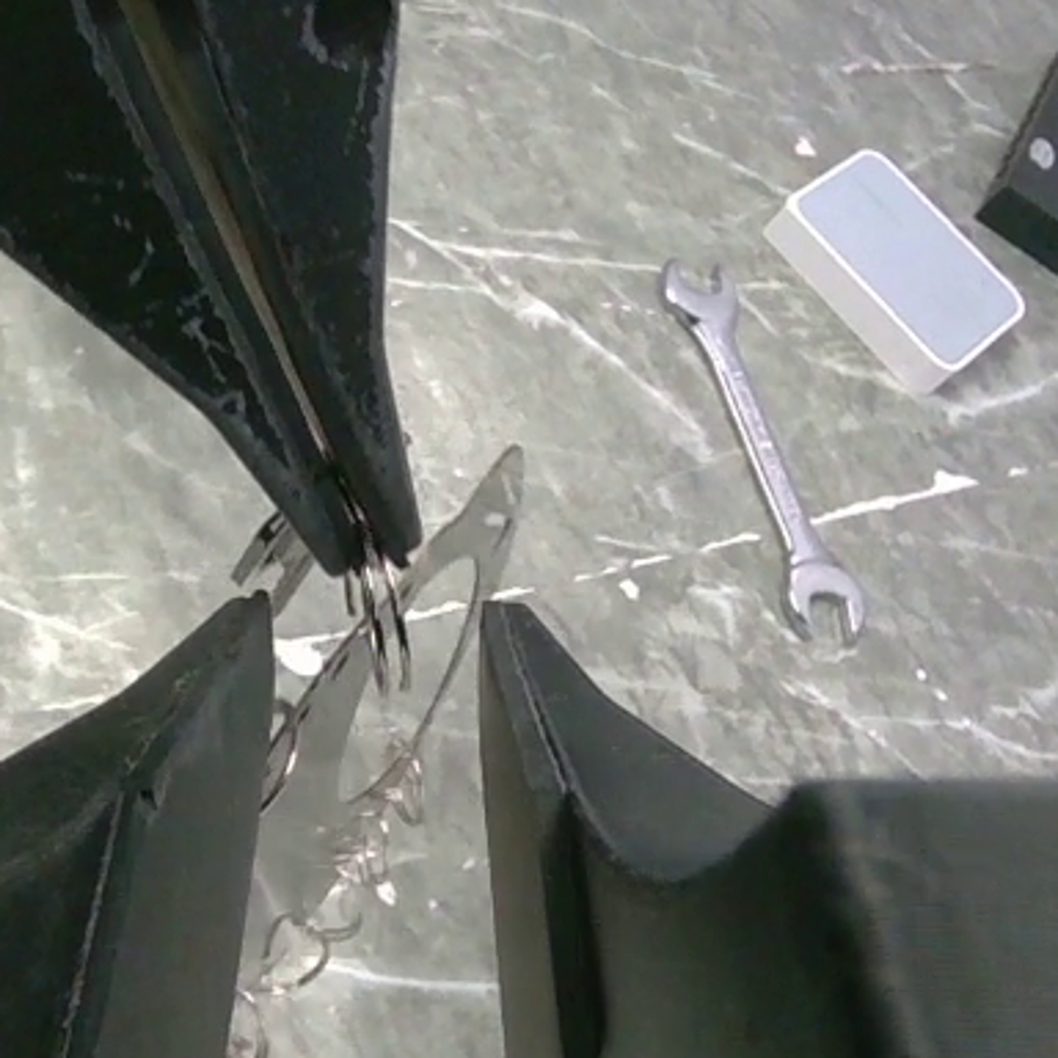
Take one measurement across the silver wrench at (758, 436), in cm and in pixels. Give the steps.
Actual size ≈ 14.2 cm
Edges: (701, 288), (823, 601)
Apparent size = √((823 − 701)² + (601 − 288)²) = 336 px
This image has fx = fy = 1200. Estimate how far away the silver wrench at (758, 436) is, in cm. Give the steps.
Distance = focal length × actual size ÷ apparent size = 1200 × 14.2 ÷ 336 = 50.7 cm
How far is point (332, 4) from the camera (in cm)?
9.0
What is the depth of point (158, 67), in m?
0.089
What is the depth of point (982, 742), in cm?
45.3
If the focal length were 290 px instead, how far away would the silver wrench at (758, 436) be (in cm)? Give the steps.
Distance = focal length × actual size ÷ apparent size = 290 × 14.2 ÷ 336 = 12.3 cm
